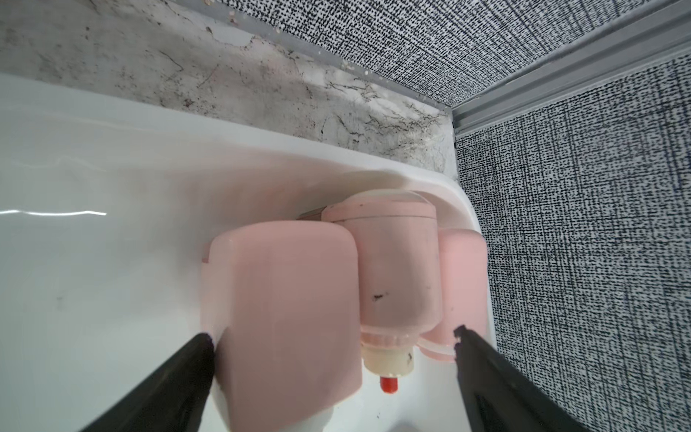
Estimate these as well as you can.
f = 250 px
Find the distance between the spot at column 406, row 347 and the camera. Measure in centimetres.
The range from the camera to the spot at column 406, row 347 is 12.3 centimetres.
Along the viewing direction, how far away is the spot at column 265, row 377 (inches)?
The camera is separated from the spot at column 265, row 377 by 3.1 inches.
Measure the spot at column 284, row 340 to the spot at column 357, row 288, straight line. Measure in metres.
Measured point to point, the spot at column 284, row 340 and the spot at column 357, row 288 are 0.035 metres apart.
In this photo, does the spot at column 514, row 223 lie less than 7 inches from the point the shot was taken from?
No.
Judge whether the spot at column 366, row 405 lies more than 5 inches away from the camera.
Yes.
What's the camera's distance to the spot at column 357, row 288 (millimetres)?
Seen from the camera, the spot at column 357, row 288 lies at a depth of 105 millimetres.
